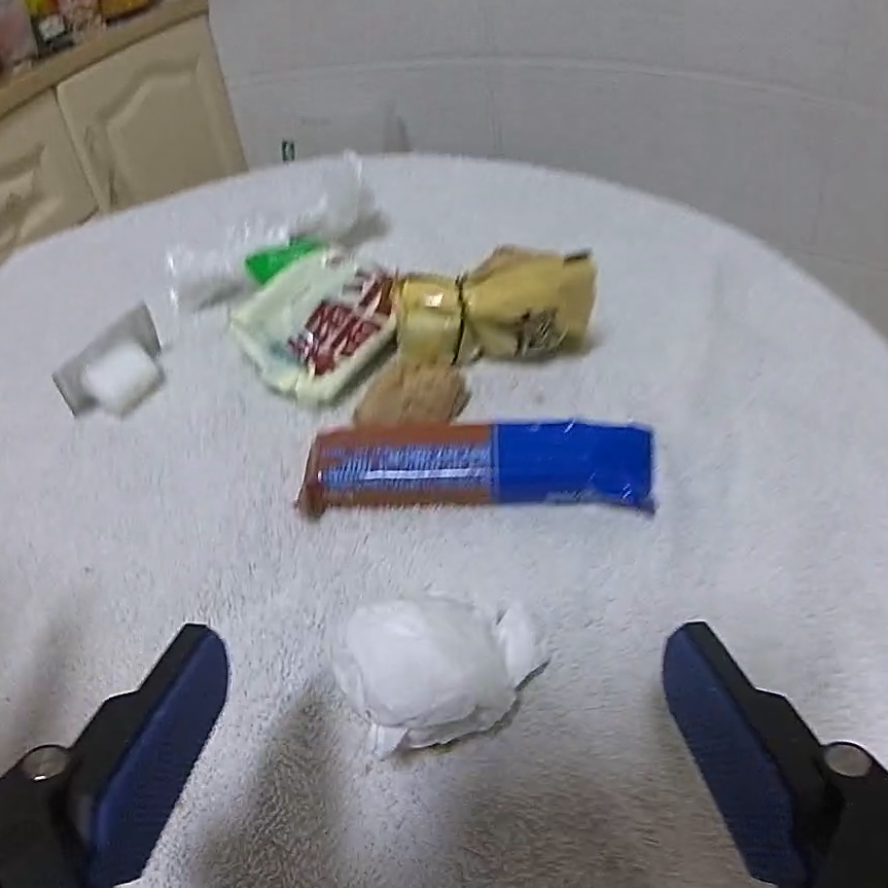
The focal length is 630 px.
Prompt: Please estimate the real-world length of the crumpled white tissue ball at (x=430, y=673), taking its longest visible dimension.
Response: 5.0 cm

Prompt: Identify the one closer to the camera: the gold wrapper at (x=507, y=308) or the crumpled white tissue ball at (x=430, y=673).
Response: the crumpled white tissue ball

